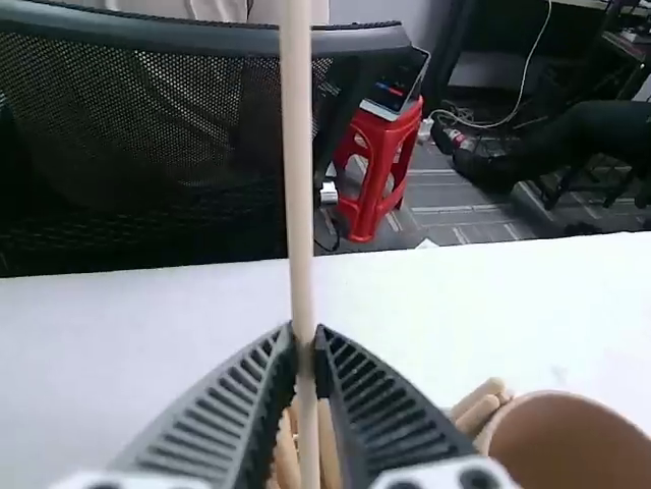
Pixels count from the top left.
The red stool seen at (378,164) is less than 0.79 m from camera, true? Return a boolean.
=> false
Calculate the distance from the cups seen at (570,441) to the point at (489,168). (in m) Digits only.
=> 1.82
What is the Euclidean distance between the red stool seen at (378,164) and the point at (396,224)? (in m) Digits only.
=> 0.33
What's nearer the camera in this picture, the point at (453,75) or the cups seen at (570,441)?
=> cups seen at (570,441)
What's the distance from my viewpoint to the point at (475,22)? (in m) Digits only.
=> 1.88
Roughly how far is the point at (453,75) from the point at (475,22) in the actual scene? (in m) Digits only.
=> 0.32
